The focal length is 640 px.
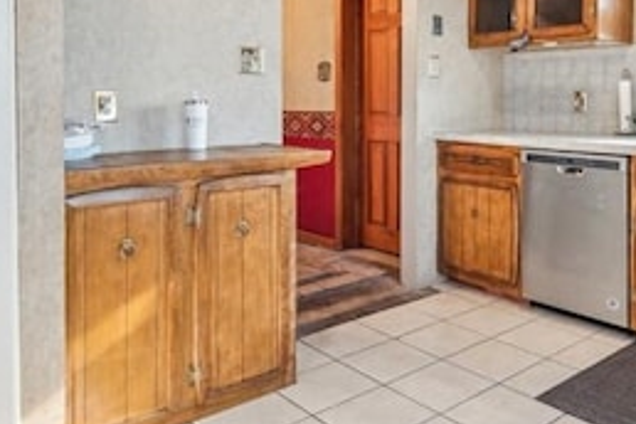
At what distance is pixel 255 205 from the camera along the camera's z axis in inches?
100

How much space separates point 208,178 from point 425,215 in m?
1.76

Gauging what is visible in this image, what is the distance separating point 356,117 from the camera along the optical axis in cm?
482

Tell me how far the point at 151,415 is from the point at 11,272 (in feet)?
2.68

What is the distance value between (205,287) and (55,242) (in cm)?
64

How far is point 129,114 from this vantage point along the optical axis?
9.44 feet

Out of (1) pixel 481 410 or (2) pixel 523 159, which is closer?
(1) pixel 481 410

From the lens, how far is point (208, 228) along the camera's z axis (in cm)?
246

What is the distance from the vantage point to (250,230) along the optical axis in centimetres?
255

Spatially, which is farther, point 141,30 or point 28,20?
point 141,30

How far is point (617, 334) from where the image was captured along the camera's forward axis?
9.74 feet

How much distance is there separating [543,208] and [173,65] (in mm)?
1910

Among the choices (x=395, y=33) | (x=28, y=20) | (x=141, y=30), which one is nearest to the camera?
(x=28, y=20)

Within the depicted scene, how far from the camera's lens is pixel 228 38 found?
119 inches

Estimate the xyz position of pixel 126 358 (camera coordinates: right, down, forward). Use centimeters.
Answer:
(-58, 45, 239)

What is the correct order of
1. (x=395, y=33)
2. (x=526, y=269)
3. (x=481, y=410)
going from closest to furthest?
(x=481, y=410) < (x=526, y=269) < (x=395, y=33)

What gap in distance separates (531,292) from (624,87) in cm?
124

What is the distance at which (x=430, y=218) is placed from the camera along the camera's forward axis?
388 cm

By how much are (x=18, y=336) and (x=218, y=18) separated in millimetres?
1615

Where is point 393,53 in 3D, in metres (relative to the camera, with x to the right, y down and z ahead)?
(0.54, -1.13, 4.42)

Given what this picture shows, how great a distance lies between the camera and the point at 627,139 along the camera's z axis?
3133 millimetres

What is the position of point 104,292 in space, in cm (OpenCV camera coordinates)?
(-63, 23, 230)
